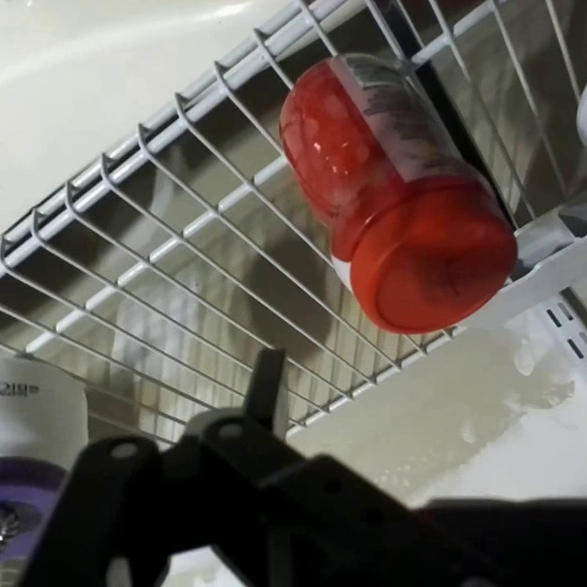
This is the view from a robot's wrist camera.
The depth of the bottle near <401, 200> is 8in.
